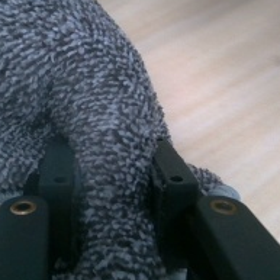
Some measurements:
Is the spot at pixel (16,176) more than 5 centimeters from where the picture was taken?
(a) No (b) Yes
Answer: b
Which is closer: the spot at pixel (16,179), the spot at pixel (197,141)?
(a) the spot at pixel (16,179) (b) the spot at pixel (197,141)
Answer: a
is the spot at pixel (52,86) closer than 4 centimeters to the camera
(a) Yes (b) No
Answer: b
